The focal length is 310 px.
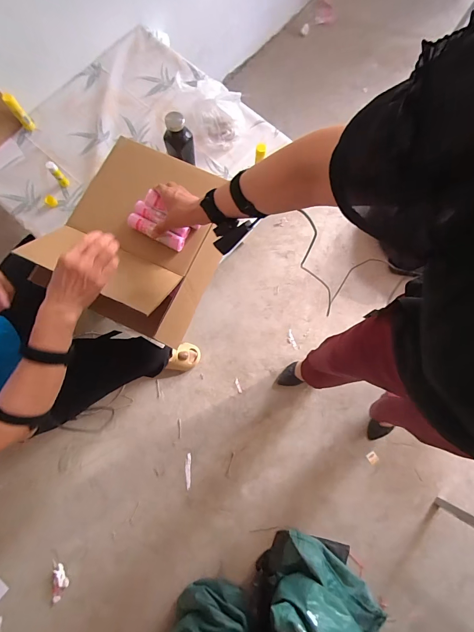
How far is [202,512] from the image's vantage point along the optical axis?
1.267m

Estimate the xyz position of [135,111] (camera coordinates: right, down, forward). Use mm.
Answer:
(-365, -733, 1121)

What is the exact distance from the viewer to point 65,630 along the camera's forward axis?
3.831 ft

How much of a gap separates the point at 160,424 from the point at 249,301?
69.2 cm

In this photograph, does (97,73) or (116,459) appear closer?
(97,73)

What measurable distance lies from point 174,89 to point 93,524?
166.5 centimetres

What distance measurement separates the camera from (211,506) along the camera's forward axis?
1.279m

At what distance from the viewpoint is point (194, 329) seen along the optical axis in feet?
4.669

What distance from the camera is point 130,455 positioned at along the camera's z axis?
1.312 meters

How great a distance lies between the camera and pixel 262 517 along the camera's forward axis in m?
1.275

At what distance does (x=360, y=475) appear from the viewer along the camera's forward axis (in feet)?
4.352

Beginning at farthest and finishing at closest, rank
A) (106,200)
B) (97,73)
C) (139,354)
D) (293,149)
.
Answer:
1. (97,73)
2. (139,354)
3. (106,200)
4. (293,149)

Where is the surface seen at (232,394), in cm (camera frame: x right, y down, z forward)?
(-2.0, 34.6, 138.1)

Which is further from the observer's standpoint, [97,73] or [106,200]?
[97,73]

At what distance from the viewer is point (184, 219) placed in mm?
557

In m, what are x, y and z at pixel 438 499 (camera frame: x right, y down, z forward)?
(0.834, 0.758, 1.289)

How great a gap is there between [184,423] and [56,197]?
97.7 centimetres

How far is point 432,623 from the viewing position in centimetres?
121.7

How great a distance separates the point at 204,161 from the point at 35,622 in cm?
180.7

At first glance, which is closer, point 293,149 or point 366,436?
point 293,149

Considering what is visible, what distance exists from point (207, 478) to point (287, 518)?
0.360m

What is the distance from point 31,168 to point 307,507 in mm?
1601

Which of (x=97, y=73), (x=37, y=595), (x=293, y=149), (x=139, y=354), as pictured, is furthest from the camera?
(x=37, y=595)
